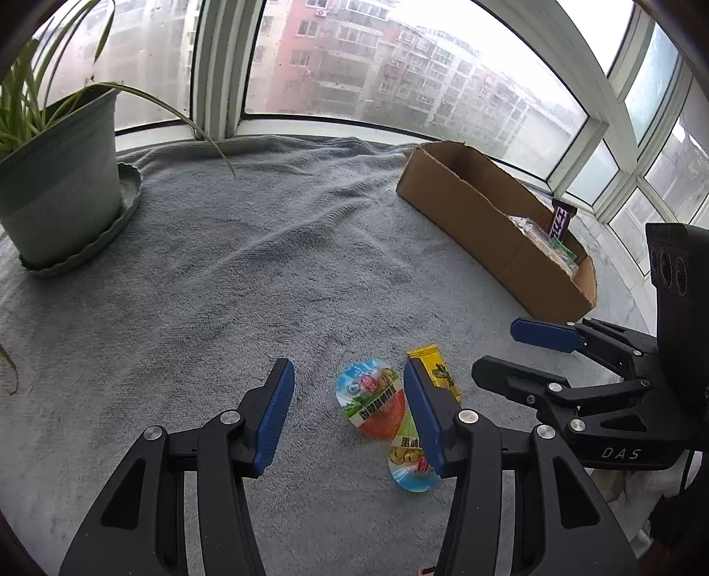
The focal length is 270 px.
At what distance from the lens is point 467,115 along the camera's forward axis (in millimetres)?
389

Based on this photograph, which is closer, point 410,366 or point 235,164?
point 410,366

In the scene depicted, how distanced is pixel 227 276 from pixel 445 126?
0.452m

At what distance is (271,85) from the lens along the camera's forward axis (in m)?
0.263

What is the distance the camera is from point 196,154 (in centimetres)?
23.8

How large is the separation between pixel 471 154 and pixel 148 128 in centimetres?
45.7

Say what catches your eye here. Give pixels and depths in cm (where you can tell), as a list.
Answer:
- green egg packet [410, 457]: 11.8 cm
- red-and-blue egg packet [372, 399]: 13.3 cm
- yellow candy packet [437, 370]
- grey towel [266, 266]: 18.5 cm
- box [492, 231]: 23.1 cm

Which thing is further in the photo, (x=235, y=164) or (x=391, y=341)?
(x=235, y=164)

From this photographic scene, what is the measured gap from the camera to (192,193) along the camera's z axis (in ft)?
0.684

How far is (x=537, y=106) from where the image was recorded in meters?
0.386

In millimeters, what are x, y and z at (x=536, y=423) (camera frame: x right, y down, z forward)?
(155, 106, 167)

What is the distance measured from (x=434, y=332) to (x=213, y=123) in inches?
11.94

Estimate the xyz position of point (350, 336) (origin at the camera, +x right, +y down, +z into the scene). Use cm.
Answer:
(0.1, 2.7, 17.2)

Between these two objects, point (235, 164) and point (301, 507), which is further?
point (235, 164)

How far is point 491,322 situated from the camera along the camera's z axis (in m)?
0.218

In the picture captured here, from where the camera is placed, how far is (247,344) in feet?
0.493

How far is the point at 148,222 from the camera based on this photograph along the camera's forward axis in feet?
0.579

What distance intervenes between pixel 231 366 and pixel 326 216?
0.475ft
